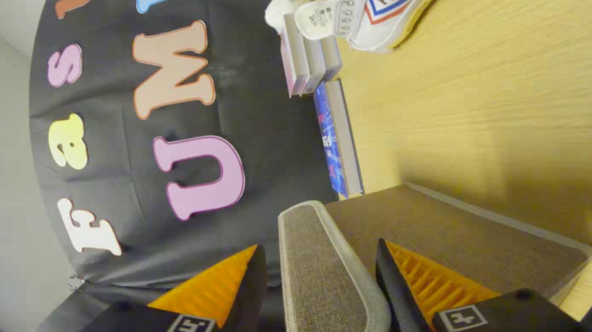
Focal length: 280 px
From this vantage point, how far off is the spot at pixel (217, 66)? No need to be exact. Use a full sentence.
The distance between the lens and the spot at pixel (217, 66) is 913 millimetres.
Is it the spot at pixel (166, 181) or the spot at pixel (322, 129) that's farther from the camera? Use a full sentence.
Of the pair the spot at pixel (166, 181) and the spot at pixel (322, 129), the one farther out is the spot at pixel (166, 181).
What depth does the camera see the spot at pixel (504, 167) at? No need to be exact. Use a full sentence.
Along the camera's viewing axis, the spot at pixel (504, 167) is 186 millimetres out.
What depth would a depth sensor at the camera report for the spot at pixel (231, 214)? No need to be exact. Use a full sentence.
Seen from the camera, the spot at pixel (231, 214) lies at a depth of 1001 millimetres.
